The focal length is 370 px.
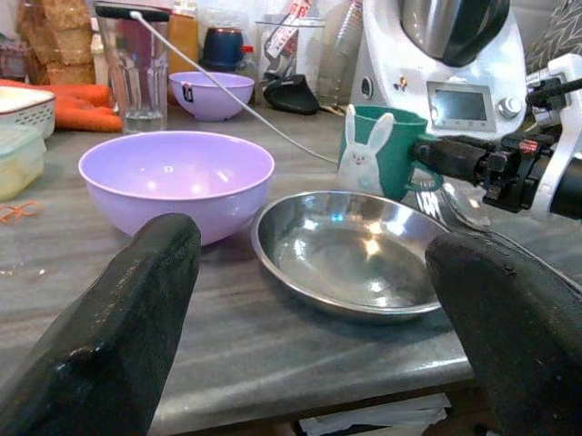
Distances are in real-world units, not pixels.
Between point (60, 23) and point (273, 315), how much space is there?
604 mm

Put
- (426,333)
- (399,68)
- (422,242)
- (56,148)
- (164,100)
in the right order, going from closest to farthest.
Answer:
(426,333) → (422,242) → (56,148) → (164,100) → (399,68)

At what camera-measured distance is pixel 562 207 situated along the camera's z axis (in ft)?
0.86

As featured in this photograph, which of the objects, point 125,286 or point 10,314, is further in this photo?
point 10,314

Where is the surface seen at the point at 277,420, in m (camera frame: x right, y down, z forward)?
(-0.009, 0.107, 0.194)

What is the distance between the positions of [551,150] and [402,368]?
189 mm

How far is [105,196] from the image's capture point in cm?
23.7

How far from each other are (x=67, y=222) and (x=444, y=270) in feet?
1.02

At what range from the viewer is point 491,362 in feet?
0.25

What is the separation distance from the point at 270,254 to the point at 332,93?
0.62 metres

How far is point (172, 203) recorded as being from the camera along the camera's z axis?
0.750 feet

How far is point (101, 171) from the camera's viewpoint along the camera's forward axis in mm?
280

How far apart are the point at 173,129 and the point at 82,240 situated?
31.3cm

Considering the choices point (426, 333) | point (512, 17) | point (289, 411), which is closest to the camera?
point (289, 411)

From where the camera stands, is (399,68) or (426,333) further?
(399,68)

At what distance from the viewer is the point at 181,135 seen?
1.115 feet

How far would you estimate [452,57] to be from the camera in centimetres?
62.1

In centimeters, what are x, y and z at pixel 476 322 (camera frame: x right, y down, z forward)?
(4.0, 2.3, 8.1)

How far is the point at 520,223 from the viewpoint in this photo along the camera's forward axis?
1.269 ft

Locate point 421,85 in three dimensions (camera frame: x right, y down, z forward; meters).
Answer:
(0.209, -0.218, 0.609)

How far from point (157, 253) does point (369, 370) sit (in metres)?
0.17

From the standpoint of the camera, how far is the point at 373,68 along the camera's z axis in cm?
61.1

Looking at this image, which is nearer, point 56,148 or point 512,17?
point 56,148
